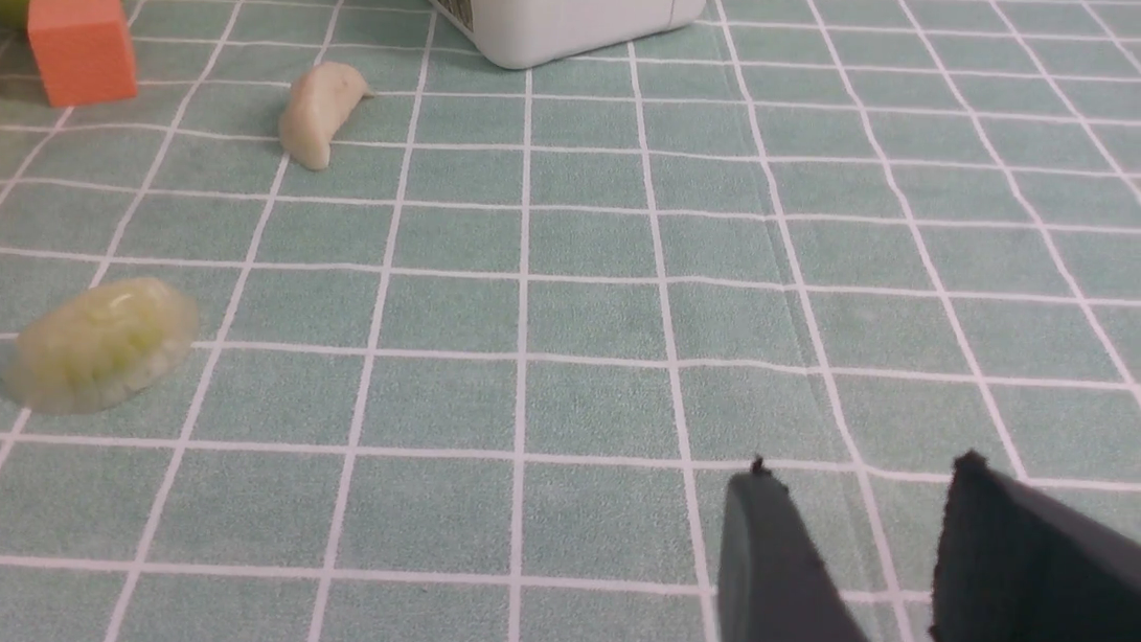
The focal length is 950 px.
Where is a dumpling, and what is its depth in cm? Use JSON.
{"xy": [107, 344], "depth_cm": 27.9}
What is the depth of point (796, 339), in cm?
31.1
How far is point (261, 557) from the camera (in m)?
0.249
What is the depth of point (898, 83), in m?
0.429
